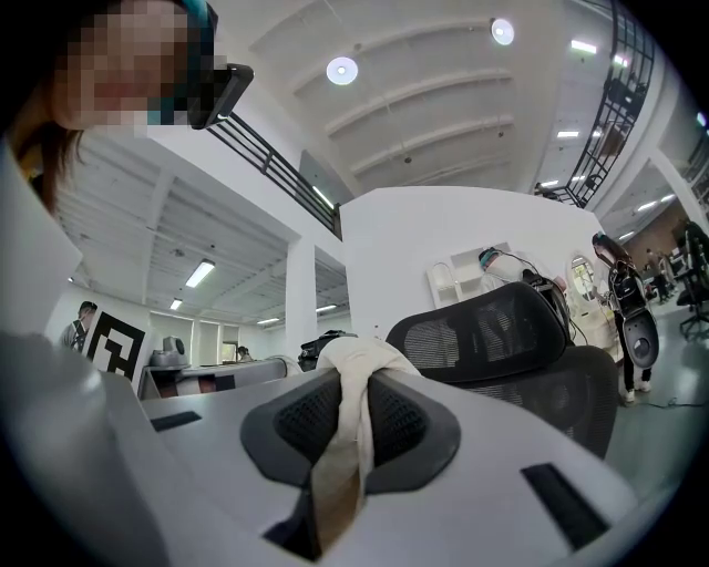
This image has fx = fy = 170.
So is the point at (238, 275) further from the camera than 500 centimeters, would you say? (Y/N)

N

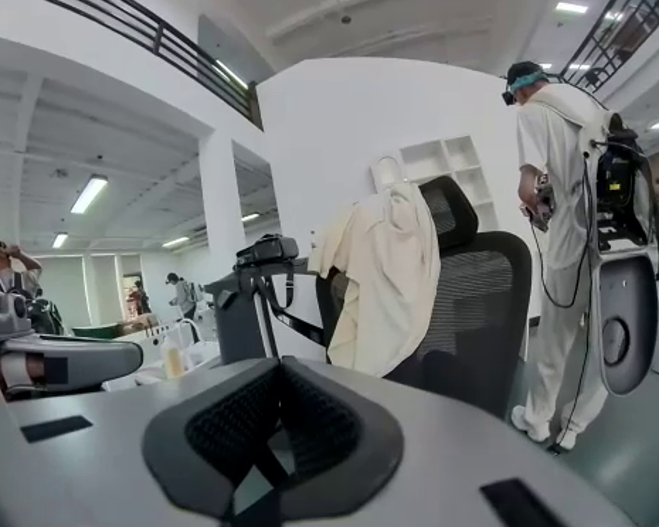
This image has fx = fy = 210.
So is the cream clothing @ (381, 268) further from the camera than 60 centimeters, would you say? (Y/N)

N

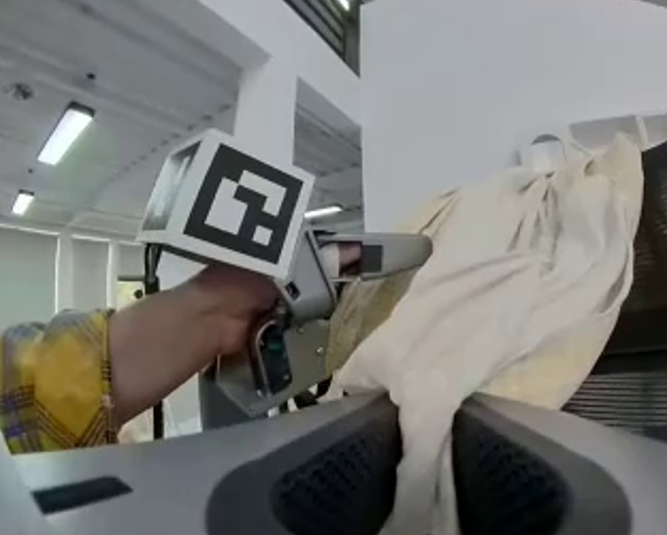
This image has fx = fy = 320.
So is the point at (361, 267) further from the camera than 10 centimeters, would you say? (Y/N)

Y

